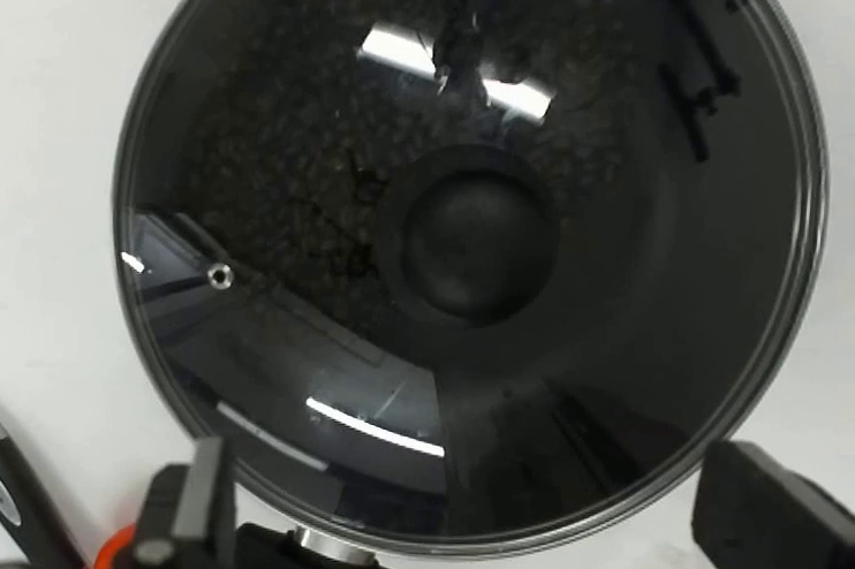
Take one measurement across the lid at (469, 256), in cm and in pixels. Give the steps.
Real span ≈ 25.6 cm
Opposite edges: (118, 256), (817, 256)
Span in the image = 817 - 118 = 699 px
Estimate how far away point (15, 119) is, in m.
0.42
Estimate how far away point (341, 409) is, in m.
0.40
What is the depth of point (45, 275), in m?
0.44
